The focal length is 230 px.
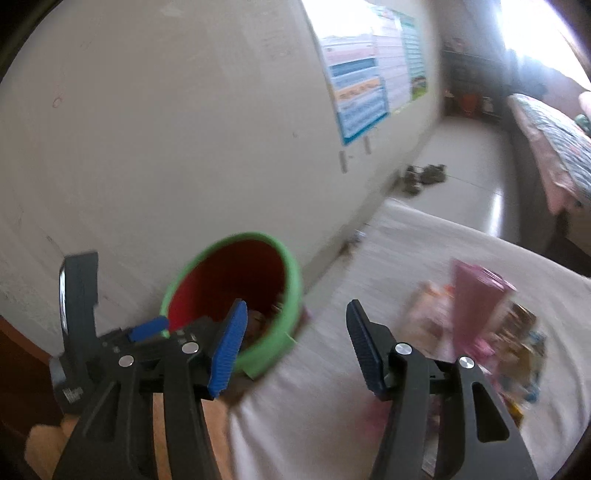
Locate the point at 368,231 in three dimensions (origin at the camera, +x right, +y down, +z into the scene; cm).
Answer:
(11.9, -2.9, 35.5)

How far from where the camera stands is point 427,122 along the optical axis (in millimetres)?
1251

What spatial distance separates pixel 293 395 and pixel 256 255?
0.251m

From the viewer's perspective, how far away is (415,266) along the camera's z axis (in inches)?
11.36

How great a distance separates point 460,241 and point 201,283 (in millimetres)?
469

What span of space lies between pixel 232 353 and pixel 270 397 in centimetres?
19.6

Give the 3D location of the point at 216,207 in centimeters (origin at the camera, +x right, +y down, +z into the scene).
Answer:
(-17.4, -9.1, 47.4)

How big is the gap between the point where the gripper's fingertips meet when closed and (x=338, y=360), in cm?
15.4

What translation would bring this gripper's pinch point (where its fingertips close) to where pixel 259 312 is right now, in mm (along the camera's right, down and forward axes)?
(-80, 104, 353)

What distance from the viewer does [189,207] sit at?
1.402ft

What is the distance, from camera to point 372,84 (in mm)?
681

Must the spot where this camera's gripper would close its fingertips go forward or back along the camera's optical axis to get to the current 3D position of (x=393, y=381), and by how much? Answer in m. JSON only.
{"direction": "back", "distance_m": 0.066}

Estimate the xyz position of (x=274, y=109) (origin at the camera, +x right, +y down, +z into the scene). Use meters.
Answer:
(-0.051, -0.334, 0.469)

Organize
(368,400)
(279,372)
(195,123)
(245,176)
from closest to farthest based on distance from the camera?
(368,400) < (279,372) < (195,123) < (245,176)

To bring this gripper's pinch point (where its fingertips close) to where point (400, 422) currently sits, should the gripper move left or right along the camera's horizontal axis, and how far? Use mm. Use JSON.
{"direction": "right", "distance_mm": 27}

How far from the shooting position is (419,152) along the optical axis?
4.112ft

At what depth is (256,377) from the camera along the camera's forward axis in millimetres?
252

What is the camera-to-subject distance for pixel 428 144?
1.301m

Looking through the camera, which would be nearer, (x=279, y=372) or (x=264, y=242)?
(x=279, y=372)

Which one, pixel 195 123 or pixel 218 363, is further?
pixel 195 123

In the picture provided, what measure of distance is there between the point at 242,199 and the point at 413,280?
1.325 feet

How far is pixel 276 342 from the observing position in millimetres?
261

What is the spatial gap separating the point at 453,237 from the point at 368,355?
31.3 centimetres

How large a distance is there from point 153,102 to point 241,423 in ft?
1.686

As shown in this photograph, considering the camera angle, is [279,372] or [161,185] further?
[161,185]

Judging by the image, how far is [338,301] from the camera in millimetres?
291

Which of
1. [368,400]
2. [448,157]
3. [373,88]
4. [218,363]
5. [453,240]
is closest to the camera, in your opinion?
[218,363]
